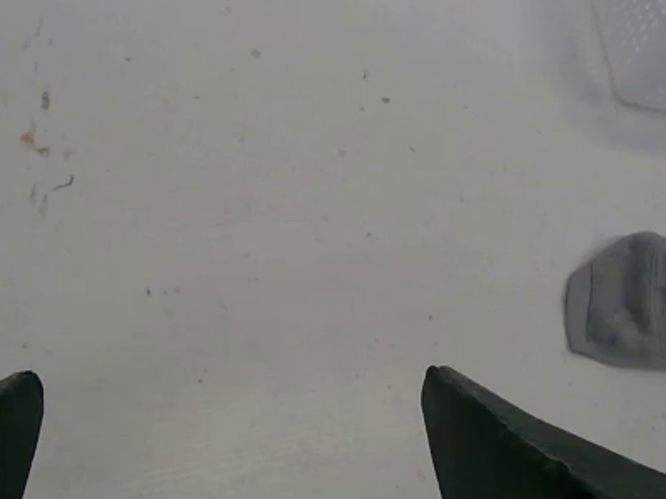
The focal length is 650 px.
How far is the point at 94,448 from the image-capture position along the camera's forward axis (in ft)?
1.117

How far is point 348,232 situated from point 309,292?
5.7 centimetres

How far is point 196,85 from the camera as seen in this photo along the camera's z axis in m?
0.471

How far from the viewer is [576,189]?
0.547 meters

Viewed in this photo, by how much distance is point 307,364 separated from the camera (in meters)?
0.403

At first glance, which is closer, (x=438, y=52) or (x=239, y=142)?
(x=239, y=142)

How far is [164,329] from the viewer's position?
38.3 cm

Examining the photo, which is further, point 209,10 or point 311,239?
point 209,10

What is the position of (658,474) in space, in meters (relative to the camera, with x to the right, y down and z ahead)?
(0.043, 0.030, 0.089)

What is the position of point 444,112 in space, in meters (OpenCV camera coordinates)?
(0.089, -0.110, 0.539)

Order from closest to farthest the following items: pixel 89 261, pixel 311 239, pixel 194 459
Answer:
1. pixel 194 459
2. pixel 89 261
3. pixel 311 239

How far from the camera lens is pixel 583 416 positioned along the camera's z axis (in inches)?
17.81

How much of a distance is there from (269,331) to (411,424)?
106mm

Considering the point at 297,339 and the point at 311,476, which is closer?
the point at 311,476

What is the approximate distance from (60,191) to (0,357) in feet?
0.372

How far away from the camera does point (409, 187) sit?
49.3 cm

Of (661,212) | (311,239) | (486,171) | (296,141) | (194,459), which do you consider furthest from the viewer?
(661,212)

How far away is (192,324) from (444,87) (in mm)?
299

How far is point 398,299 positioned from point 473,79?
8.92 inches

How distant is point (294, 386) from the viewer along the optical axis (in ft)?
1.293

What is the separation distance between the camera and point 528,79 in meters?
0.588

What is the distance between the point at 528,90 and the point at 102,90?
1.169ft

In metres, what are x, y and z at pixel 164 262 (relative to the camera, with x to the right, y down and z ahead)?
(-0.106, 0.008, 0.402)
